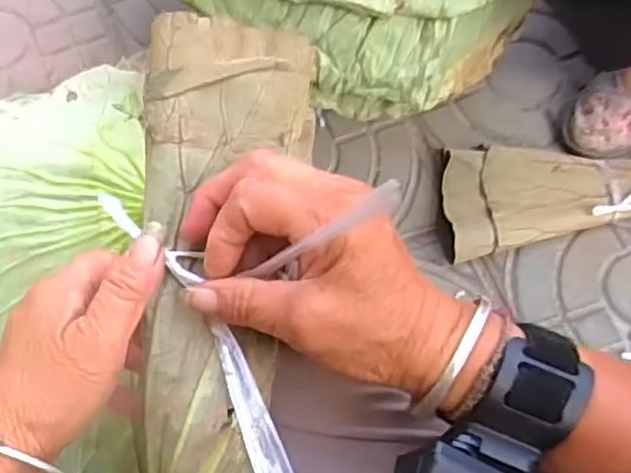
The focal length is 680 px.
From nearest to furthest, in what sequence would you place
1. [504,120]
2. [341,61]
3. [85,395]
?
[85,395], [341,61], [504,120]

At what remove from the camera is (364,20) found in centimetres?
61.2

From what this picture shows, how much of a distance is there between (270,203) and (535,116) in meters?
0.672

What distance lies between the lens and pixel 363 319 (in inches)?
11.15

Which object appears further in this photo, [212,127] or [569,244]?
[569,244]

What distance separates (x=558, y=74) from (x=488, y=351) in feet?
2.187

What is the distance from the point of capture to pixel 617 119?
84.2 centimetres

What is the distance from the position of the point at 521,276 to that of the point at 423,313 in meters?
0.552

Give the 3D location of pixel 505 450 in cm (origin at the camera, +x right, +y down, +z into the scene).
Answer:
(7.9, 9.3, 29.7)

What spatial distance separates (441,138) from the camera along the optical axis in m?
0.873

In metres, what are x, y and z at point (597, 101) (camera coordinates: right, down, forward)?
(0.300, -0.139, 0.854)

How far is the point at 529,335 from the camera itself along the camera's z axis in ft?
0.985

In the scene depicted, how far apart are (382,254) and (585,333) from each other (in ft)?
1.913

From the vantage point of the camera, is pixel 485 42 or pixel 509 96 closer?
pixel 485 42

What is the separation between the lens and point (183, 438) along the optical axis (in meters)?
0.300

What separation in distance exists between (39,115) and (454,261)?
0.477 meters

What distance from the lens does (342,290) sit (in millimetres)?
281

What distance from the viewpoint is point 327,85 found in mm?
636

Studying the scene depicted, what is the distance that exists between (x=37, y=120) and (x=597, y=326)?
0.633 metres

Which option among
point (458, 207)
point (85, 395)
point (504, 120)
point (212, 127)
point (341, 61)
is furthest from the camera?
point (504, 120)

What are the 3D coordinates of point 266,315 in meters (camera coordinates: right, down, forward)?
(-0.021, 0.035, 0.289)

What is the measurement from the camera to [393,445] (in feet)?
1.120

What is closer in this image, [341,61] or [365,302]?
[365,302]
